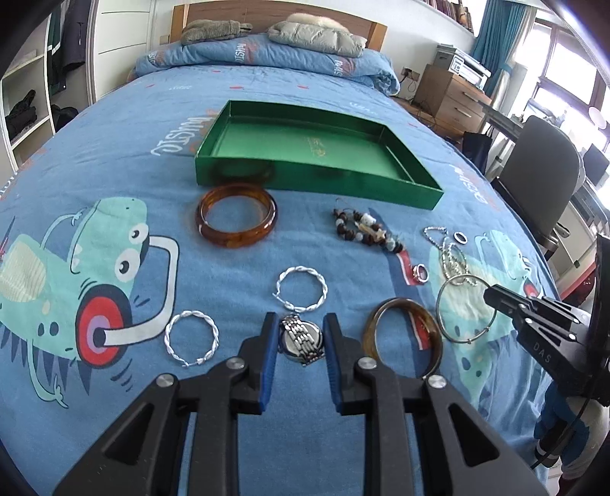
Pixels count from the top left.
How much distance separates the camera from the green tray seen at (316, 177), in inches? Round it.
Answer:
9
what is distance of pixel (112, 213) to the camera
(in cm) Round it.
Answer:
18
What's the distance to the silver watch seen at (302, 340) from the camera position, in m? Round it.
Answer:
0.12
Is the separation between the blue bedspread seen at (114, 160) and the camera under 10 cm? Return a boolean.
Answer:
False
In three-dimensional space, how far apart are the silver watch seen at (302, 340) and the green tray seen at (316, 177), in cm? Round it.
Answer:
17
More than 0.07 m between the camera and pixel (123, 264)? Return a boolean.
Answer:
True
